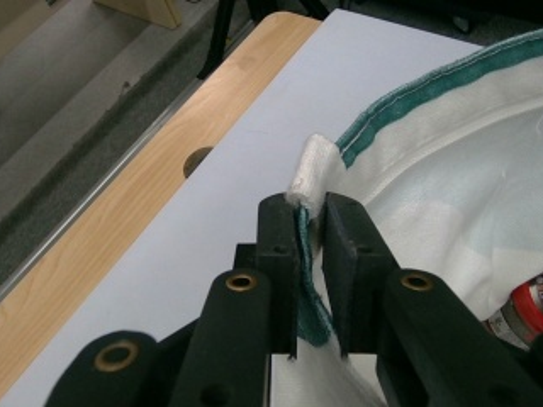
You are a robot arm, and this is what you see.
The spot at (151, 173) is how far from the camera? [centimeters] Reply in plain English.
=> The spot at (151, 173) sits 40.8 centimeters from the camera.
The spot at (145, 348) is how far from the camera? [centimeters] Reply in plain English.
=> The spot at (145, 348) sits 5.8 centimeters from the camera.
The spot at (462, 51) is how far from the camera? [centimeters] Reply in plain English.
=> The spot at (462, 51) sits 38.1 centimeters from the camera.
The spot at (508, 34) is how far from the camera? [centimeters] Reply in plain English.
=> The spot at (508, 34) sits 114.6 centimeters from the camera.
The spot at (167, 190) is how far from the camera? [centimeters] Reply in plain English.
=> The spot at (167, 190) sits 39.4 centimeters from the camera.
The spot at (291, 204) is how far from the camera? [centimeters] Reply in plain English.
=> The spot at (291, 204) sits 10.5 centimeters from the camera.
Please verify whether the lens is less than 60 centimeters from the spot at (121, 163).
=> no
